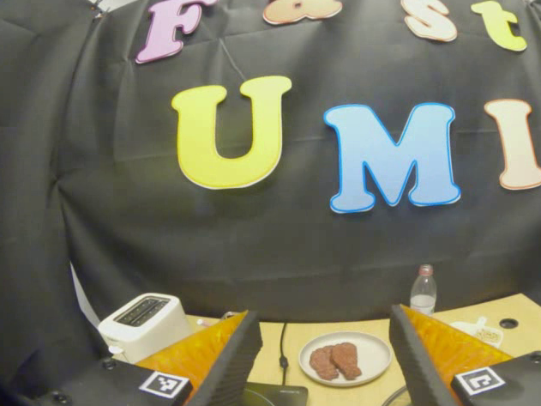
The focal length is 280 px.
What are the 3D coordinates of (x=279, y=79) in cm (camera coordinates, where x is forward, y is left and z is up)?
(68.8, -1.2, 38.6)

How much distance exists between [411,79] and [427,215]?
44.4 cm

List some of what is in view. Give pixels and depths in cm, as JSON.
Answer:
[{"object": "white toaster", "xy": [143, 324], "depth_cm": 52.3}]

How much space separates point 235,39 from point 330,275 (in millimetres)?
859

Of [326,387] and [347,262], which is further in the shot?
[347,262]

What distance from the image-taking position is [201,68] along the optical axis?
2.406 feet

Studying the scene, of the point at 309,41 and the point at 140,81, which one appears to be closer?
the point at 309,41

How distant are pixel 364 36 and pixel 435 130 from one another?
0.39 m

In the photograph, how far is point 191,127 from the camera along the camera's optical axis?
29.32 inches

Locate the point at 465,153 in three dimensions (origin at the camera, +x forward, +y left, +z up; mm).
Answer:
(603, -531, 155)

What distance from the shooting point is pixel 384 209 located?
26.39 inches

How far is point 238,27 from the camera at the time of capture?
0.71 meters

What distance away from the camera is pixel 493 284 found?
0.62 metres

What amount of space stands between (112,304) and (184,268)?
41.0 centimetres

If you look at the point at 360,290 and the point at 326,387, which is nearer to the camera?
the point at 326,387

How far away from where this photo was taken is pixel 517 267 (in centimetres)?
59.0

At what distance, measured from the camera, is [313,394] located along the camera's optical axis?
0.44 meters

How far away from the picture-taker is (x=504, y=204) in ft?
1.92
